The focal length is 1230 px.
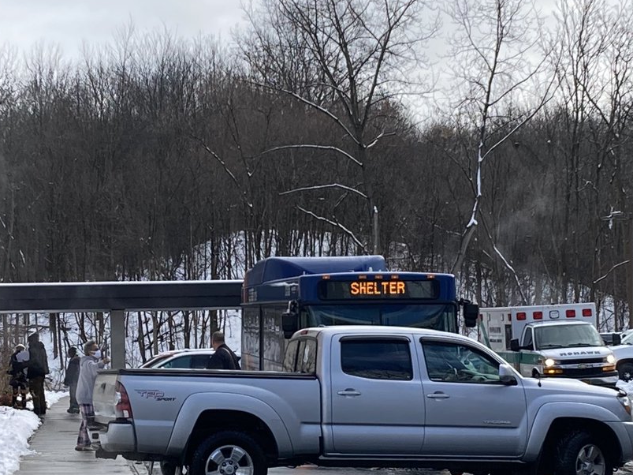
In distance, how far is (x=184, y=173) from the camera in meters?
72.1

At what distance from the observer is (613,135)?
203 feet

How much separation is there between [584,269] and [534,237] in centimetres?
363

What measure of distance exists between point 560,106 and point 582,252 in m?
9.65

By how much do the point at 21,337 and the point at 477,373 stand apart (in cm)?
5619

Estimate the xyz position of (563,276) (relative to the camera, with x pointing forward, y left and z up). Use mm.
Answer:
(64483, -12893, -2042)

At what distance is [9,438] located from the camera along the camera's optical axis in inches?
821

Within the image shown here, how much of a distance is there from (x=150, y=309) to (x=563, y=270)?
29.8 meters

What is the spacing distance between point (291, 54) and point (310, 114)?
10247mm

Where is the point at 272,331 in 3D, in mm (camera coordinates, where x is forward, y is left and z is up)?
(21580, 776, -1655)

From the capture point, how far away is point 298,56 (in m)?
56.0

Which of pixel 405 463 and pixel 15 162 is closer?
pixel 405 463

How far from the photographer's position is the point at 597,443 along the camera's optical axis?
14190 millimetres

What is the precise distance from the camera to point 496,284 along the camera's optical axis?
6761 centimetres

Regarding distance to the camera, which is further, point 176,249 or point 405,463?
point 176,249

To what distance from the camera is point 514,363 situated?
37.9 metres

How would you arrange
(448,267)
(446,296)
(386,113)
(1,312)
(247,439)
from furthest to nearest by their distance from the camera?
(448,267) > (386,113) > (1,312) > (446,296) > (247,439)

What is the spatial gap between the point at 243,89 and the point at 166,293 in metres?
29.8

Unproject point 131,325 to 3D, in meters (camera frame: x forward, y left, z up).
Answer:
(74.54, 11.26, -5.34)

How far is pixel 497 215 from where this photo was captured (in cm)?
7034

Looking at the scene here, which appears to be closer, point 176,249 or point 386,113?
point 386,113

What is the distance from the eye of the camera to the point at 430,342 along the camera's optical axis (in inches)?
563

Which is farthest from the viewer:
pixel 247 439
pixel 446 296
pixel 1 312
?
pixel 1 312
